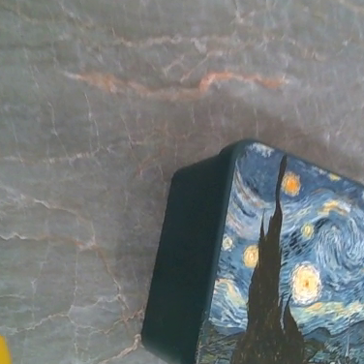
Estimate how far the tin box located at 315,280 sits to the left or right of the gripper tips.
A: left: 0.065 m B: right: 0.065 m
B
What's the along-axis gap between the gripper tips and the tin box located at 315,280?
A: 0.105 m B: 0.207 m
A
